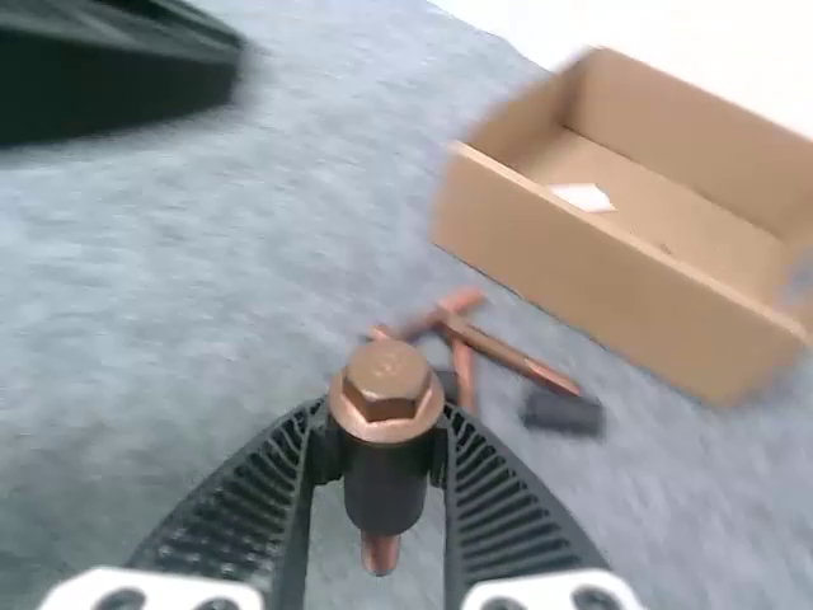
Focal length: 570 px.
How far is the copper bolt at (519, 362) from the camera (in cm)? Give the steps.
Physical span: about 7.5 cm
Opposite edges: (444, 321), (577, 395)
Apparent span = sqrt((577 - 444)^2 + (395 - 321)^2) = 152 px
Depth = focal length * physical span / apparent span = 570 * 7.5 / 152 = 28.1 cm
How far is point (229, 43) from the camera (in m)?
0.105
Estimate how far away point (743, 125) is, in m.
0.376
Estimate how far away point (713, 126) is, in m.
0.387
